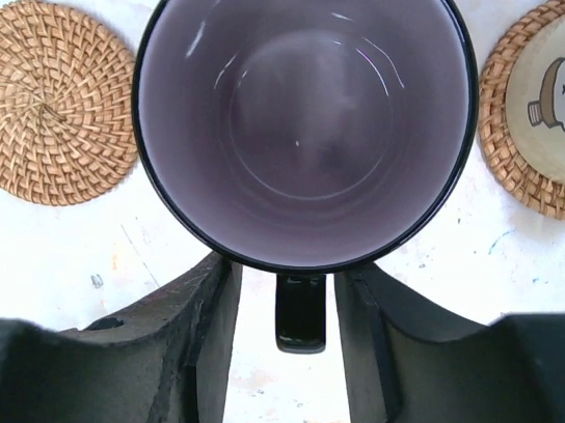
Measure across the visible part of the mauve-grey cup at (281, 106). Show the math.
Actual size: about 8.6 cm
Edges: (133, 106), (477, 106)
Size in the image = 477 - 133 = 344 px
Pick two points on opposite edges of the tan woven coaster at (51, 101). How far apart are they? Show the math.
Actual size: about 9.8 cm
Edges: (52, 3), (52, 205)
Size in the image = 205 - 3 = 202 px
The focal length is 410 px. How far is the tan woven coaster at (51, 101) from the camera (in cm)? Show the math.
Distance from the camera = focal length * actual size / size in the image = 410 * 9.8 / 202 = 19.9 cm
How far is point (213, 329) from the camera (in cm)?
9.3
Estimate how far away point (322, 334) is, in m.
0.122
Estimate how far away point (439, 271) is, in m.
0.203
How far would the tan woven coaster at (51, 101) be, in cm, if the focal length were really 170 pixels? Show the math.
Distance from the camera = focal length * actual size / size in the image = 170 * 9.8 / 202 = 8.2 cm
